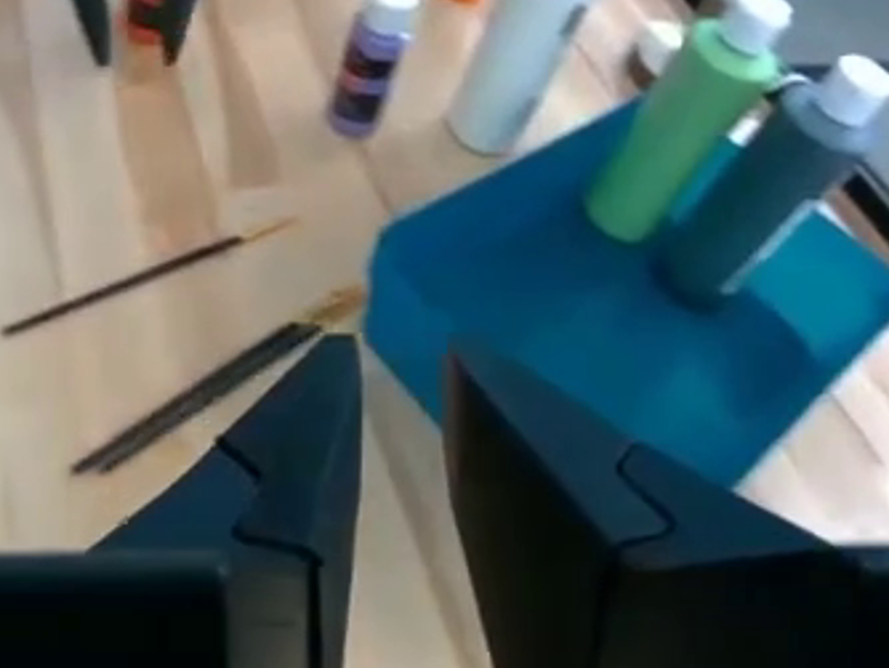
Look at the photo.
Are the fingertips left or right of the teal tray at column 496, row 267 from this viewpoint? -> left
Assuming the teal tray at column 496, row 267 stays put, should the light green bottle be carried down or up in the picture to reach it? -> down
Which way should the gripper move sideways to get away from the light green bottle, left or right? -> left
